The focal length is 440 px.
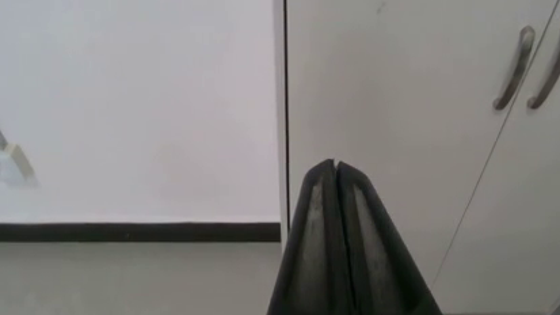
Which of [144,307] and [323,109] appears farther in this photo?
[144,307]

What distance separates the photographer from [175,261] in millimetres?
1213

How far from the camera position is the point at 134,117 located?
0.97 m

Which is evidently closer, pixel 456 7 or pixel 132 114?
pixel 456 7

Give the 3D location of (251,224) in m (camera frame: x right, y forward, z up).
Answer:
(-0.077, 1.197, -0.182)

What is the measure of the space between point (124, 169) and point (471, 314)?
911 millimetres

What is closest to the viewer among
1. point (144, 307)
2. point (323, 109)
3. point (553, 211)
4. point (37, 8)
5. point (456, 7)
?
point (456, 7)

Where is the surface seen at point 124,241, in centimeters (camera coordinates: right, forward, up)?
(-43.9, 125.3, -23.6)

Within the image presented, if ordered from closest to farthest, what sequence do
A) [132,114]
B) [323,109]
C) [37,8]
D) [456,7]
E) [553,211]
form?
[456,7] → [323,109] → [553,211] → [37,8] → [132,114]

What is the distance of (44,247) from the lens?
1.25m

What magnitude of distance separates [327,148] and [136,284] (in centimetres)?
81.3

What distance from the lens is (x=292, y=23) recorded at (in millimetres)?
459

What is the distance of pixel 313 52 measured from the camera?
484 millimetres

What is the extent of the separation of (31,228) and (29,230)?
0.01 meters

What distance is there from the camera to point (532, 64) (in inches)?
19.81

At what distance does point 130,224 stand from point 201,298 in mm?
277

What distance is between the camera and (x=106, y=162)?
1.06 metres

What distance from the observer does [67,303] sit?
1136mm

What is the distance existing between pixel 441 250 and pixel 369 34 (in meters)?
0.46

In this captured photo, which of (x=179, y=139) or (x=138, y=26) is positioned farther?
(x=179, y=139)

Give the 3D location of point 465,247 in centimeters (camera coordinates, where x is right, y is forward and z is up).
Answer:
(32.7, 75.8, -15.8)

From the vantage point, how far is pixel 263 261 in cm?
121.0

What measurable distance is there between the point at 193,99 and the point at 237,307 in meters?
0.54
